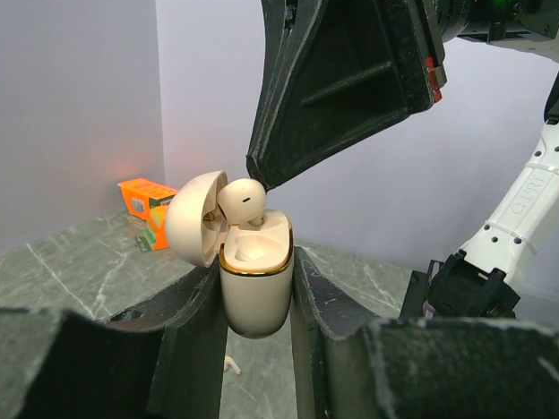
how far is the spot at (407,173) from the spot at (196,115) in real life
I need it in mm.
Looks like 515 millimetres.
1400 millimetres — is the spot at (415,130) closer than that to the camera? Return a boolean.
True
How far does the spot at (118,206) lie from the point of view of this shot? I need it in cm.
I'd say 88.0 centimetres.
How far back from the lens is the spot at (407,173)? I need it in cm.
Depth: 68.7 centimetres.
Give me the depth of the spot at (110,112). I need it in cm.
Depth: 79.3 centimetres.
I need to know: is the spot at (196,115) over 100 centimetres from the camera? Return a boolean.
False
